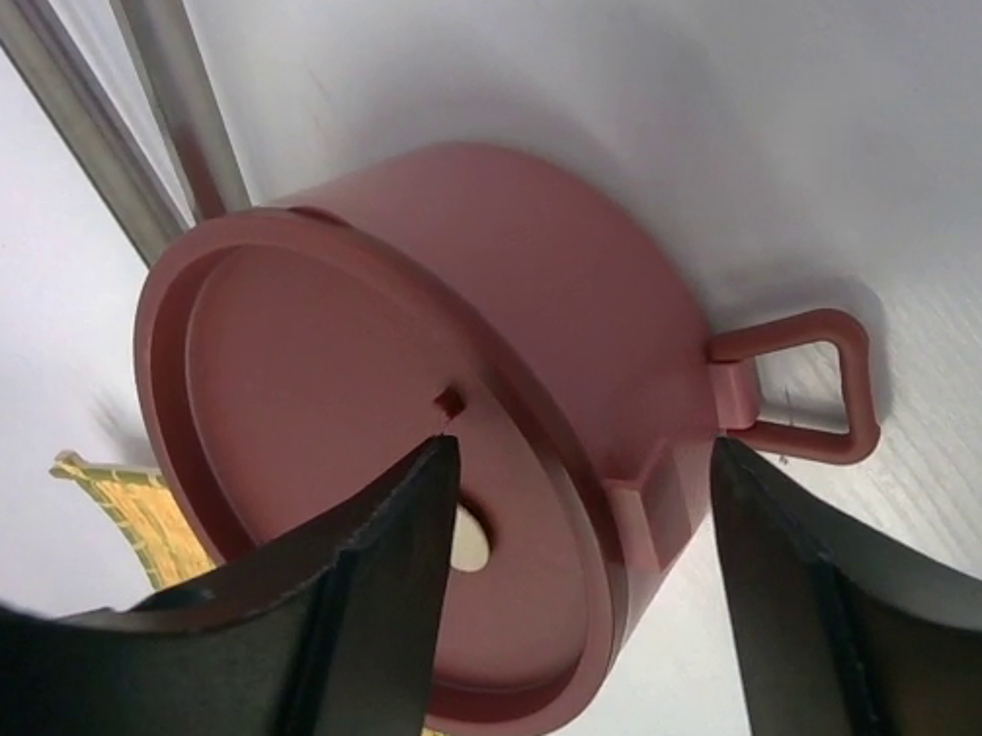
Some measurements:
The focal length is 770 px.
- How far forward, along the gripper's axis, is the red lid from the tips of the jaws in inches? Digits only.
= 1.4
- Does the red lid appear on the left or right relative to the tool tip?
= left
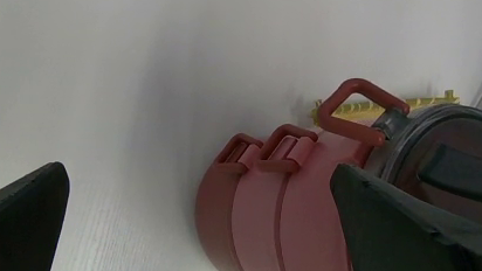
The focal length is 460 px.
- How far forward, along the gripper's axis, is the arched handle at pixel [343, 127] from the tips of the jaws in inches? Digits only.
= 2.6
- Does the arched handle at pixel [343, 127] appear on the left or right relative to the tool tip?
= right
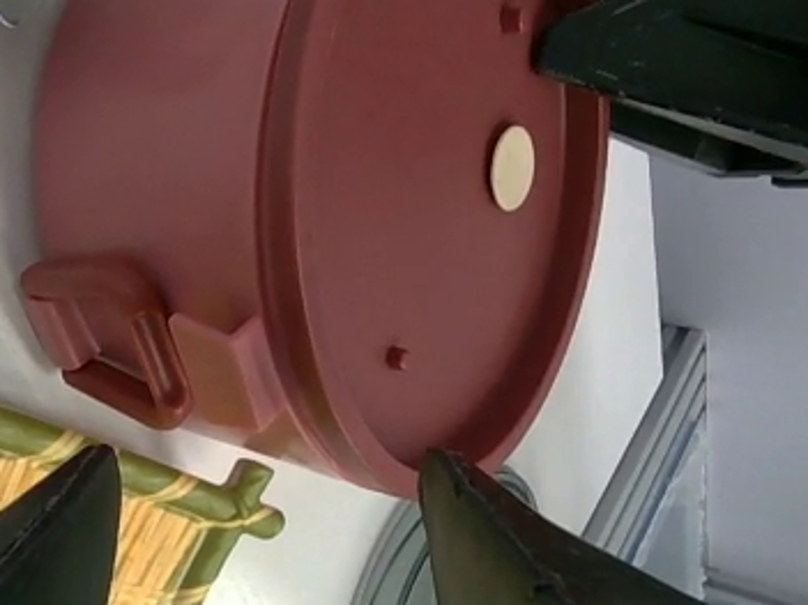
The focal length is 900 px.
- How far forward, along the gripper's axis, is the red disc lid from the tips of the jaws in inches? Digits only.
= 3.0
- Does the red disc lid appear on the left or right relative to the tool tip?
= right
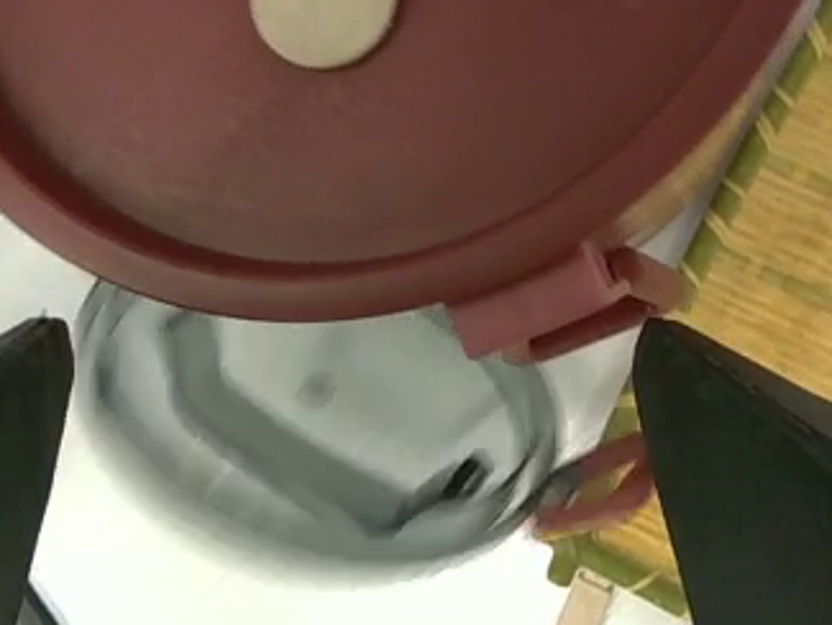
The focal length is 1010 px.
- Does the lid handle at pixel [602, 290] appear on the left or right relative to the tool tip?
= right
